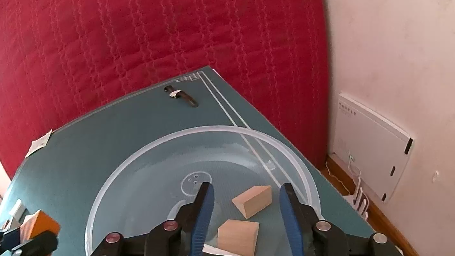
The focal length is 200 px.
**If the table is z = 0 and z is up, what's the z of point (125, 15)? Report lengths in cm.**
24.9

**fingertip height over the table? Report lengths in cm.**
5.7

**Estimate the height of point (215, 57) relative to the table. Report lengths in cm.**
2.3

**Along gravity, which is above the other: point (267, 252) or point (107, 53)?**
point (107, 53)

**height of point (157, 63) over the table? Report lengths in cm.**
5.9

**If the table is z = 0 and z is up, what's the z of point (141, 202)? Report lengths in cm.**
0.0

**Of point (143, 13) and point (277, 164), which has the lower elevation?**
point (277, 164)

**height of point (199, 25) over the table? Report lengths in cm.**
13.9

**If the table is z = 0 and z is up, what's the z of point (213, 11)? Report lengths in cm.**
17.5

